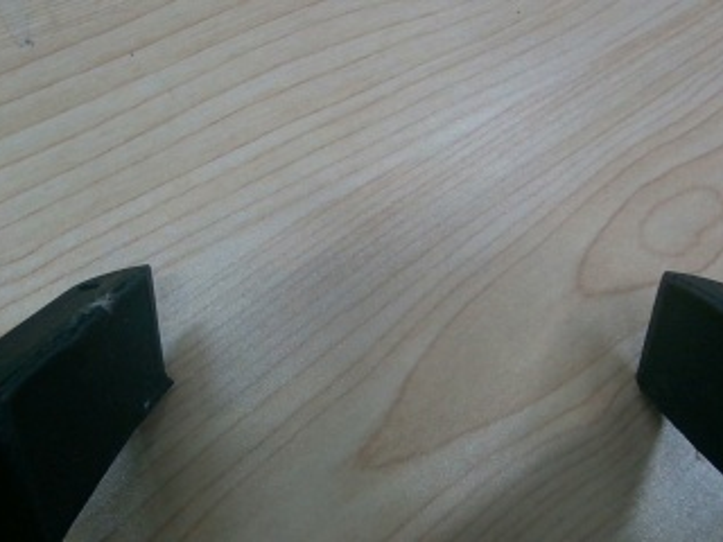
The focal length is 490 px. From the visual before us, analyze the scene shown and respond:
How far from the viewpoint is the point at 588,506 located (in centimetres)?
8.7

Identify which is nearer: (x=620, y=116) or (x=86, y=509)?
(x=86, y=509)

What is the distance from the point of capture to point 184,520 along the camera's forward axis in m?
0.085

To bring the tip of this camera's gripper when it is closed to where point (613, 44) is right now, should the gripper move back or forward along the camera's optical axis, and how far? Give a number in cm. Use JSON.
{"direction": "forward", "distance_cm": 2.1}

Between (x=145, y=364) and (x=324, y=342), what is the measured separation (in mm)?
34

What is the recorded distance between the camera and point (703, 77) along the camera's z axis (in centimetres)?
13.0

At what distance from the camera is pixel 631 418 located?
3.68 inches

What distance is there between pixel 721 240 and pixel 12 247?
0.517 ft

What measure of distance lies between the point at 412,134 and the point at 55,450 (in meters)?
0.097

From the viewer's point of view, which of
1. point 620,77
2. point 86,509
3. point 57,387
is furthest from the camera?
point 620,77

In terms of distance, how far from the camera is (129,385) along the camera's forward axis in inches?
2.94

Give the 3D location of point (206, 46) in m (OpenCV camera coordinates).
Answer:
(-0.042, -0.061, 0.132)

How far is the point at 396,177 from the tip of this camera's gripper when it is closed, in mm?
30

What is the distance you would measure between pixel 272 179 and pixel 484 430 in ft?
0.234

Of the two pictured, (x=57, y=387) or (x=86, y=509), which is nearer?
(x=57, y=387)

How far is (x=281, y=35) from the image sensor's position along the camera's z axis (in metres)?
0.134

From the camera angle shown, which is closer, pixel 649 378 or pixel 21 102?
pixel 649 378

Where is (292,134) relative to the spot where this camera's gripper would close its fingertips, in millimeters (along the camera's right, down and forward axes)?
(-25, -41, 7)

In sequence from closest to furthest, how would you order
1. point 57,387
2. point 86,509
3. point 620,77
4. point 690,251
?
point 57,387, point 86,509, point 690,251, point 620,77

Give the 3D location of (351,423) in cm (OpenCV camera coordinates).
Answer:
(-0.2, 2.9, 9.3)

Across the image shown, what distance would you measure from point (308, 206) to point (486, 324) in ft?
0.154

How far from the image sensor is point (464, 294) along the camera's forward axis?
0.104 m

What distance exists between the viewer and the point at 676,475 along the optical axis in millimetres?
89

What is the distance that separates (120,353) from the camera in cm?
7.3

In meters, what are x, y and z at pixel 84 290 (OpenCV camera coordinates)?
(-0.043, 0.003, 0.076)

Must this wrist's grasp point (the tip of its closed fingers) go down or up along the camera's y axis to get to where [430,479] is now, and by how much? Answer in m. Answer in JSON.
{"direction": "down", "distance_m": 0.030}

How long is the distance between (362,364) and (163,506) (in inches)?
1.73
